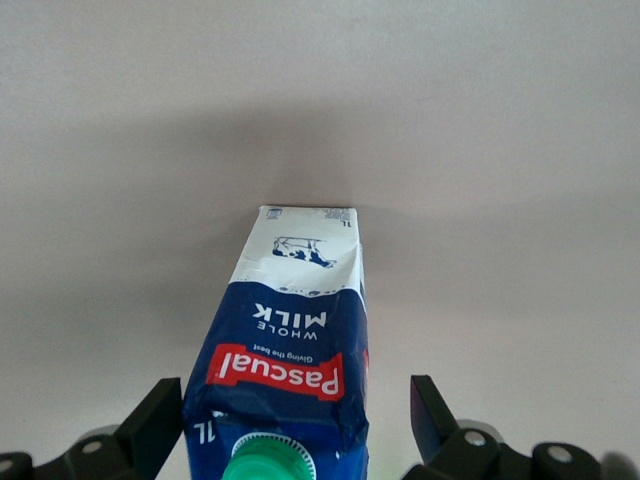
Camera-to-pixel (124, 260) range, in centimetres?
About 32.0 centimeters.
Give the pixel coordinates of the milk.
(290, 339)
